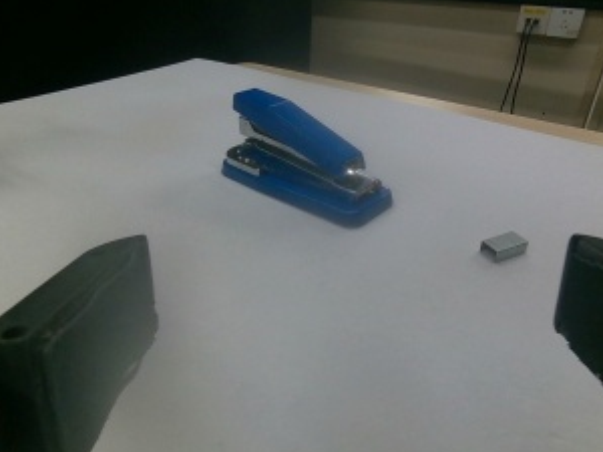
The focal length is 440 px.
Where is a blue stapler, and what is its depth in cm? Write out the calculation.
Location: (292, 159)
Opposite edges: (291, 201), (322, 125)
Span in pixels = √((322 − 291)² + (201 − 125)²) = 82 px
Actual span ≈ 5.6 cm
Depth = focal length × actual span ÷ span in pixels = 440 × 5.6 ÷ 82 = 30.0 cm
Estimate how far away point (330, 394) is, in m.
0.17
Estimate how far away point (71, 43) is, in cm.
82.7
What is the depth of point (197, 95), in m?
0.53
